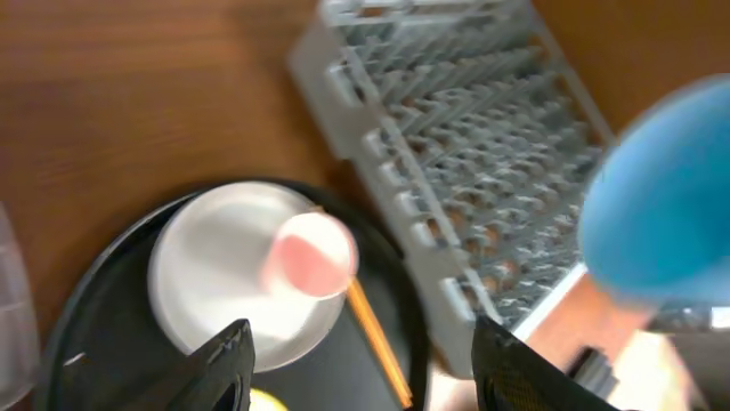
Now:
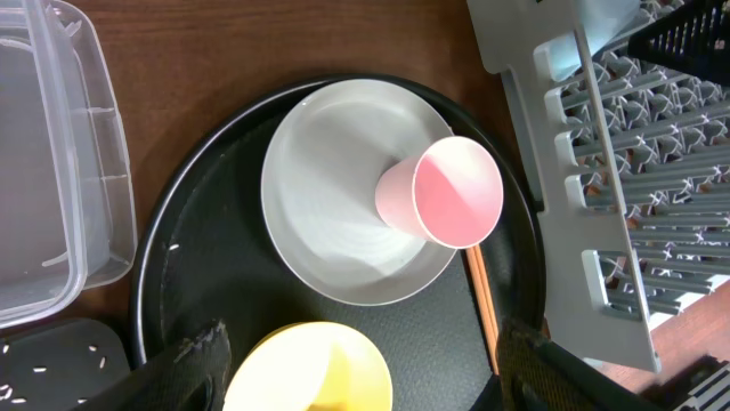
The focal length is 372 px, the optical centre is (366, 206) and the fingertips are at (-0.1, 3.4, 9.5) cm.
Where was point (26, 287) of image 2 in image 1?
out of view
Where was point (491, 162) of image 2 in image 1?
[341, 226]
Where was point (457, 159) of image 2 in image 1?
[312, 229]
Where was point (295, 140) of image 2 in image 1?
[185, 242]
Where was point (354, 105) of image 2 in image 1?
[230, 205]
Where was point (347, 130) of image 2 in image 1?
[228, 225]
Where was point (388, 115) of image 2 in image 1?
[260, 207]
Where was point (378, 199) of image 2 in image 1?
[263, 275]
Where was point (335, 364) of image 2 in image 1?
out of view
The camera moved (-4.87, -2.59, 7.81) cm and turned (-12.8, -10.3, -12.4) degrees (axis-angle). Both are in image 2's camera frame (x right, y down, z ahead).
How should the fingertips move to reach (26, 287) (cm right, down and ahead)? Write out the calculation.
In image 1: out of view, so can't triangulate
Estimated depth ≈ 23.0 cm
Right of the camera ≈ -21.3 cm
Down from the camera ≈ 5.1 cm
Offset = (right, down, depth) - fingertips = (-21.3, 5.1, 23.0) - (-0.1, 3.4, 9.5) = (-21.2, 1.7, 13.5) cm
Between the fingers? no
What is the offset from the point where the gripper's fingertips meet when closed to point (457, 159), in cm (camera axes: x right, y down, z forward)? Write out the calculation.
In image 1: (312, 229)
Lens distortion: small
With the camera's turn undone = (312, 229) rotated by (12.8, 10.3, 12.4) degrees = (384, 141)
Disparity in x = 384 - 457 = -73 px
Pixels from centre = 384 - 366 = 18 px
Depth = (focal length * move right - pixels from centre * move ahead) / disparity = (372 * (-4.87) - 18 * 7.81) / (-73) = (-1811.64 - 140.58) / (-73) = -1952.22 / (-73) = 26.7 cm
Right of the camera = (x - centre x) * depth / focal length = (457 - 366) * 26.7 / 372 = 6.5 cm
Down from the camera = (y - centre y) * depth / focal length = (159 - 206) * 26.7 / 372 = -3.4 cm
Offset = (right, down, depth) - fingertips = (6.5, -3.4, 26.7) - (-0.1, 3.4, 9.5) = (6.6, -6.8, 17.2) cm
Between the fingers? no
